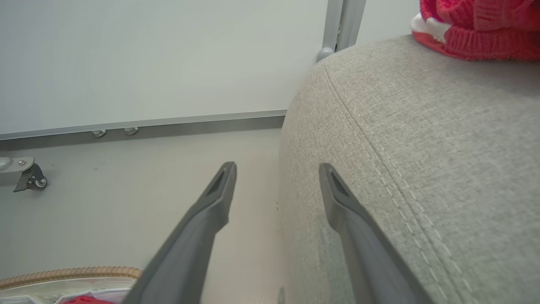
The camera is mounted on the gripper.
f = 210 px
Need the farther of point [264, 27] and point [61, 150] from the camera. Point [61, 150].
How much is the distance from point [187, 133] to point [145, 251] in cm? About 38 cm.
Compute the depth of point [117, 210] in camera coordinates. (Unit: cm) About 49 cm.
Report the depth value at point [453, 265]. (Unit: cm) About 8 cm.
